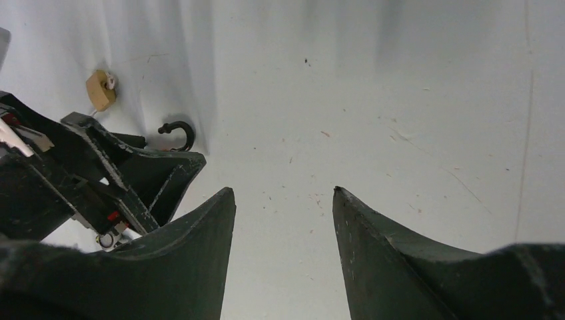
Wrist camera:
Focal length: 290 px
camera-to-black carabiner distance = 0.280m
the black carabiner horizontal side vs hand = left
